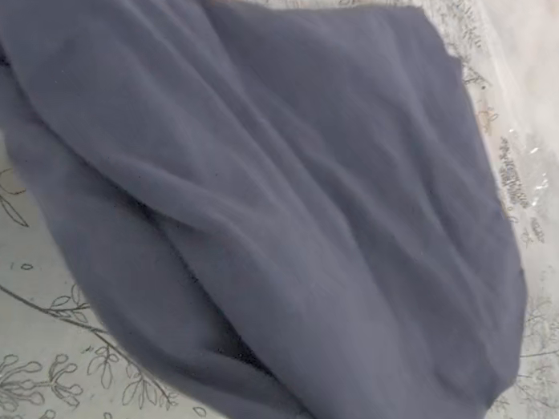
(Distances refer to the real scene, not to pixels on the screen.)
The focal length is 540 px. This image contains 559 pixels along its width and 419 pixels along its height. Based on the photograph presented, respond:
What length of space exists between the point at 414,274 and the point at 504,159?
15.2cm

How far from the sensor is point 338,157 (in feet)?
0.719

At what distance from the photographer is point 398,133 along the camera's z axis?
239 millimetres

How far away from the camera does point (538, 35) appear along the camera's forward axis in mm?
370

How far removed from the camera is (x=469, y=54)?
0.322 metres

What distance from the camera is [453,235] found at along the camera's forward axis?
246 millimetres

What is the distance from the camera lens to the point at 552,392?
33.6 cm

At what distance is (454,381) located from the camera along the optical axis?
22.1cm

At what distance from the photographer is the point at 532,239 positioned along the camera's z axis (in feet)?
1.111

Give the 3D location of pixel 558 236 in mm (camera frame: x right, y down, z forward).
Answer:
(197, 18, 357)

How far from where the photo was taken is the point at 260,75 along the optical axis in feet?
0.681

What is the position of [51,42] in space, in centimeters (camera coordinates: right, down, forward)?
(-6.0, -4.3, 15.6)

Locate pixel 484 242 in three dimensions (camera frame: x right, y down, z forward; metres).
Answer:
(0.103, 0.015, 0.256)
